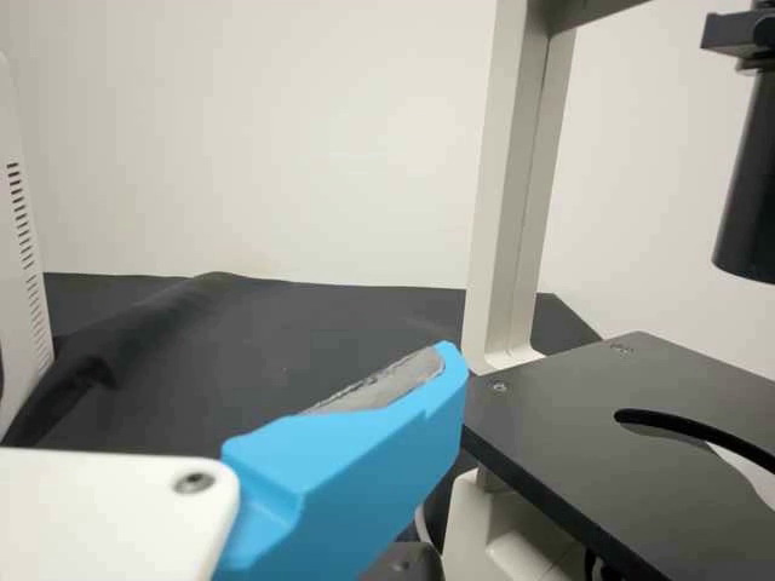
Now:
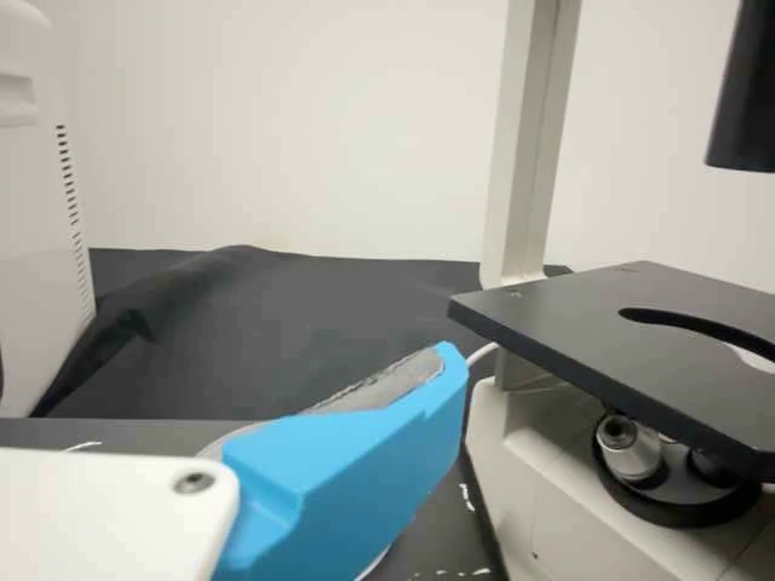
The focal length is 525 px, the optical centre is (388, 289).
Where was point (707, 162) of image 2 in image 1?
[716, 263]
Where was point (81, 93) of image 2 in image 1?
[54, 114]
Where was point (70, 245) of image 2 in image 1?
[24, 290]
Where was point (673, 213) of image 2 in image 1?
[664, 243]
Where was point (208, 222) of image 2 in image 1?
[187, 247]
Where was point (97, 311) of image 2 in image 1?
[55, 358]
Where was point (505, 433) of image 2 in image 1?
[488, 540]
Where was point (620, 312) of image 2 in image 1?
[616, 416]
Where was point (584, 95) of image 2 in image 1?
[573, 122]
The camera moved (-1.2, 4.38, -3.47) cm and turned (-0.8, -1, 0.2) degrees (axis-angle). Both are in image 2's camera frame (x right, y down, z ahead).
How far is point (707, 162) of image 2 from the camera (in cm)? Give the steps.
Match in image 1: (716, 263)
Lens distortion: small
Corrected for the turn = (716, 263) rotated by (0.8, 1, -0.2) degrees = (729, 254)
Parallax in y = 254 - 162 = 92 px
Pixels from centre = 254 - 289 = -35 px
Depth = (focal length × move down - pixels from centre × move ahead) / parallax = (525 × 4.38 - (-35) × (-3.47)) / 92 = (2299.5 - 121.45) / 92 = 2178.05 / 92 = 23.7 cm
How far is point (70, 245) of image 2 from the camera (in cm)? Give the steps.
Match in image 1: (24, 290)
Lens distortion: small
Corrected for the turn = (24, 290) rotated by (0.8, 1, -0.2) degrees = (37, 284)
Parallax in y = 284 - 245 = 39 px
Pixels from centre = 284 - 289 = -5 px
Depth = (focal length × move down - pixels from centre × move ahead) / parallax = (525 × 4.38 - (-5) × (-3.47)) / 39 = (2299.5 - 17.35) / 39 = 2282.15 / 39 = 58.5 cm
